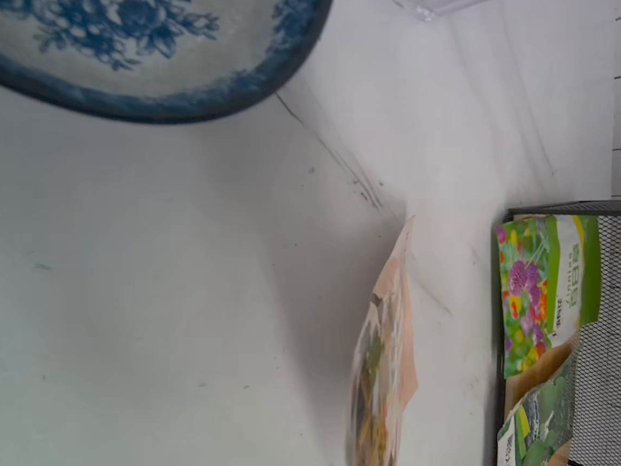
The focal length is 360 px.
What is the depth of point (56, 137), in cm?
10.8
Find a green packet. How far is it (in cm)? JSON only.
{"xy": [548, 248], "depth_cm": 29.9}
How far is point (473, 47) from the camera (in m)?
0.233
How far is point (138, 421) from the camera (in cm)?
13.6
